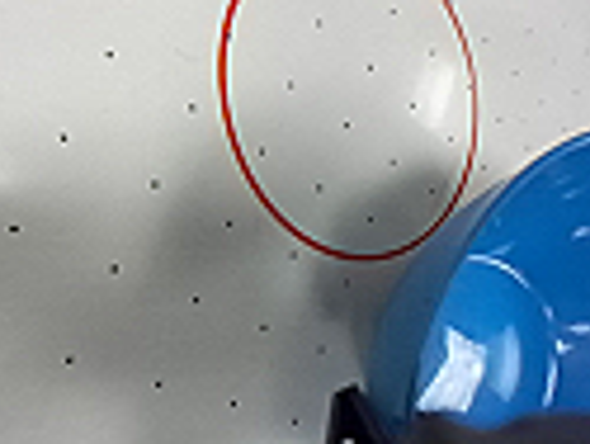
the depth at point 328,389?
Around 15.4 cm
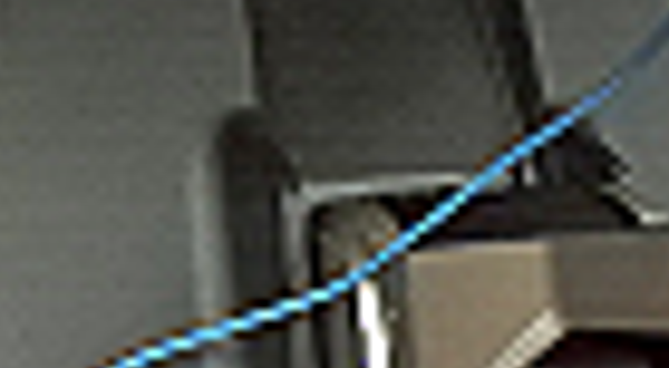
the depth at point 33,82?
Around 43.2 cm
